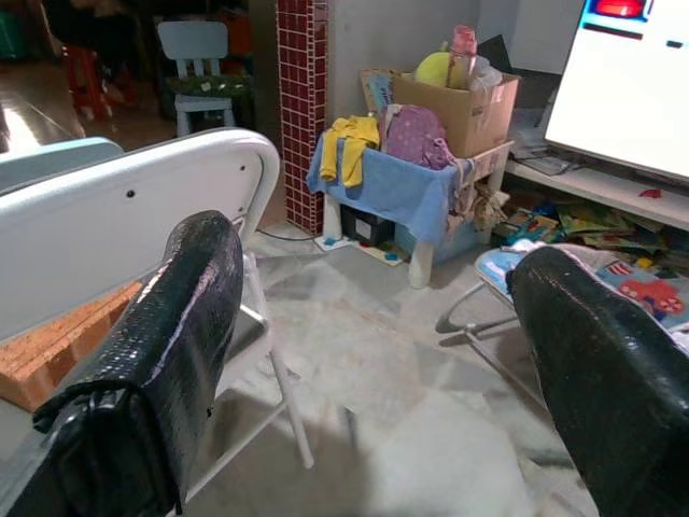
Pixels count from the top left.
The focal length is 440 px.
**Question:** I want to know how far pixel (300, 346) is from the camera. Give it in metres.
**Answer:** 1.17 m

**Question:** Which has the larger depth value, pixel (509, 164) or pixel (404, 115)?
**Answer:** Pixel (509, 164)

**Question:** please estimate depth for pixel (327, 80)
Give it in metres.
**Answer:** 1.37 m

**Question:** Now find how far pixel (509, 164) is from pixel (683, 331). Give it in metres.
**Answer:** 0.85 m

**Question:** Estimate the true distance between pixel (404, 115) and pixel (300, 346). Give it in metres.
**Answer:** 0.71 m

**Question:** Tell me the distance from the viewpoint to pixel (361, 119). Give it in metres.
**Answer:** 1.40 m

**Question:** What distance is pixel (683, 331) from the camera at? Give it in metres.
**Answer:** 0.83 m

